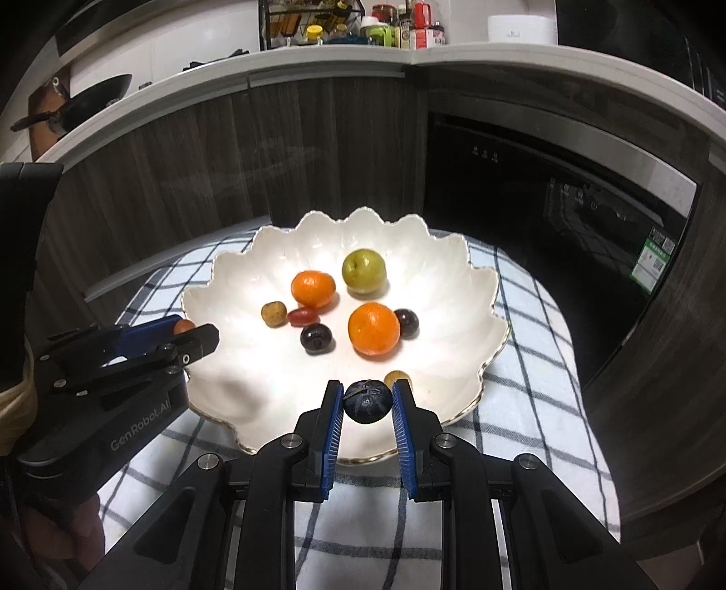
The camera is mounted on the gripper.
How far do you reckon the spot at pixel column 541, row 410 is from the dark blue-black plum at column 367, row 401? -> 18 centimetres
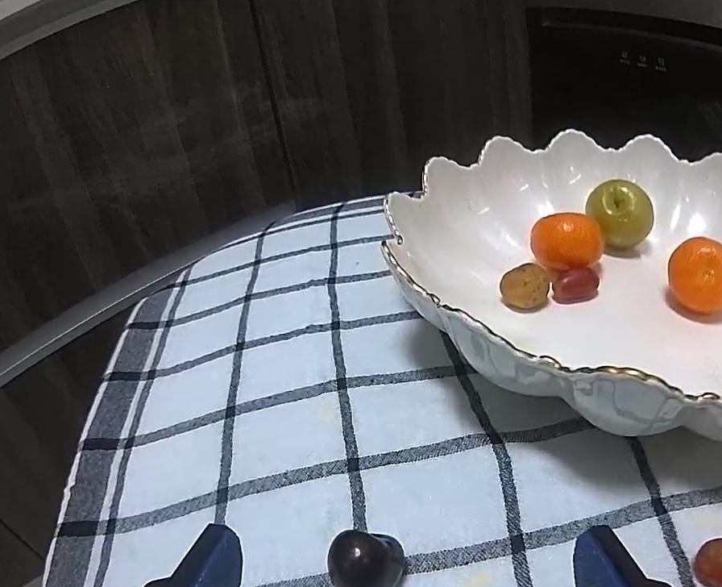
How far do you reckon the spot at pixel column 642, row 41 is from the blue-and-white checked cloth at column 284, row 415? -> 63 centimetres
